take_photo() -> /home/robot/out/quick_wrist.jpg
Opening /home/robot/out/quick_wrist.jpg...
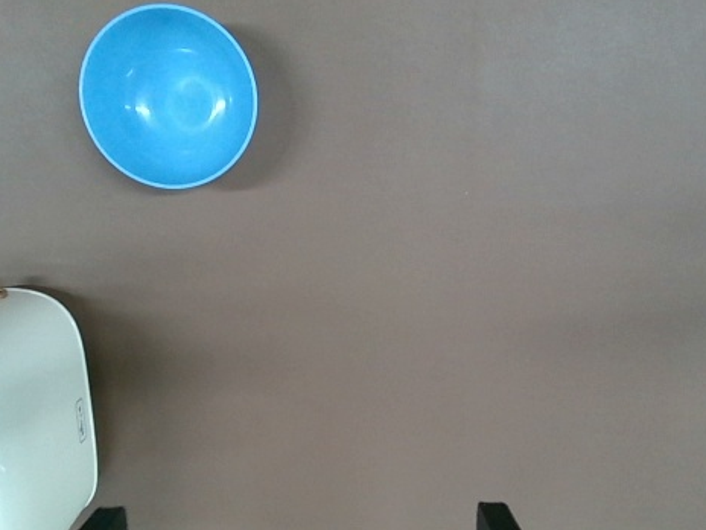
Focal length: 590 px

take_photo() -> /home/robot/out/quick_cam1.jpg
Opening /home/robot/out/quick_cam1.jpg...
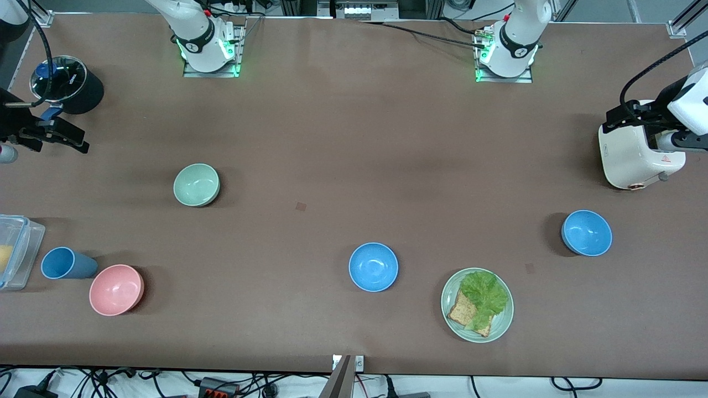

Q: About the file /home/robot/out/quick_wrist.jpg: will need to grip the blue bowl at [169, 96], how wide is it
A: approximately 5.4in
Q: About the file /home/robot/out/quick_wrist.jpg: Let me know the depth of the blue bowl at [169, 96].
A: approximately 19.4in
